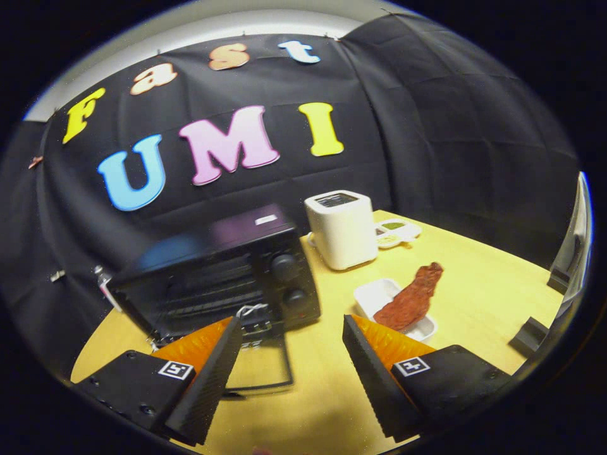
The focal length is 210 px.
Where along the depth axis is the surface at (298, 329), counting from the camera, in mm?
308 millimetres
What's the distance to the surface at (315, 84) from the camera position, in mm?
819 millimetres
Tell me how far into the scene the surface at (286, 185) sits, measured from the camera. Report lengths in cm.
86.9 centimetres
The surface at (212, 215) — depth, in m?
0.778 metres
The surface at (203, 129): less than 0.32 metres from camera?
No
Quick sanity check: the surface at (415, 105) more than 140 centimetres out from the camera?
No
